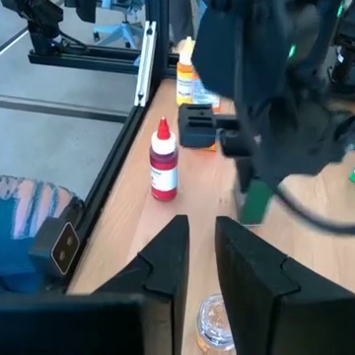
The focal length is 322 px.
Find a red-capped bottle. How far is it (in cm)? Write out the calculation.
Pixel: (164, 164)
Opposite edges: (149, 159), (178, 159)
Size in the image = 178 - 149 = 29 px
Actual size ≈ 3.3 cm
Distance from the camera = focal length · actual size / size in the image = 322 · 3.3 / 29 = 36.6 cm
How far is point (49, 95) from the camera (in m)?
2.147
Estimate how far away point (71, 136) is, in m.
1.836
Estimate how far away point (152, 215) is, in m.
0.408
